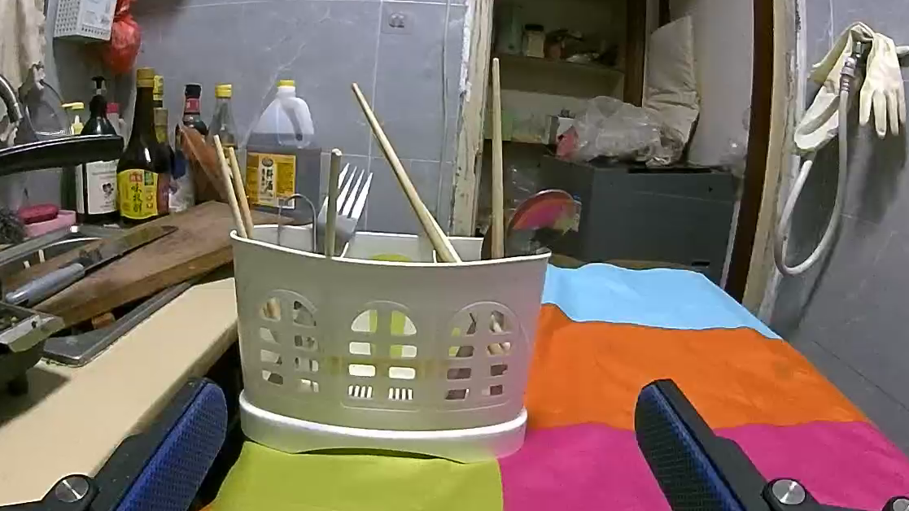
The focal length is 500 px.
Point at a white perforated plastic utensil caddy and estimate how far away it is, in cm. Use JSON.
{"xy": [412, 354], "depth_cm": 26.4}
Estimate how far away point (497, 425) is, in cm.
28.6
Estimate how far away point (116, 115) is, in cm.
79.9
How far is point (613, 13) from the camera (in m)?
2.001
